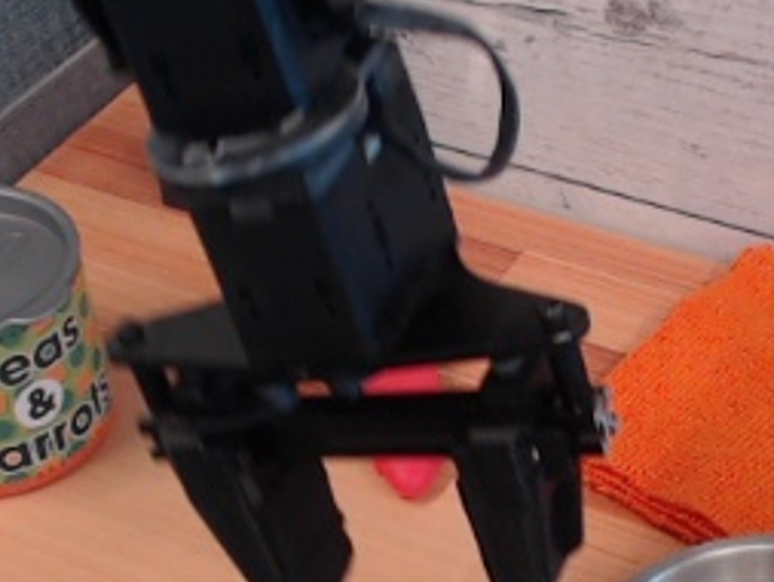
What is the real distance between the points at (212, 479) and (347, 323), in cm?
5.3
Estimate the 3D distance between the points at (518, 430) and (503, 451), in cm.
0.5
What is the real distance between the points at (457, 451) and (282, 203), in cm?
5.6
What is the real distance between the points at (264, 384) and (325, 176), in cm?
6.8
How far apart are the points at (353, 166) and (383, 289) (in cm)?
2.4
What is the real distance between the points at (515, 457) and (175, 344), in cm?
7.5
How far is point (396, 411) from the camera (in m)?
0.36
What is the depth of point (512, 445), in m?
0.34
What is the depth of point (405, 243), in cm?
35.3
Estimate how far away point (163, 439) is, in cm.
37.2
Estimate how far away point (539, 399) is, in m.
0.35
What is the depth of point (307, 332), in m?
0.34
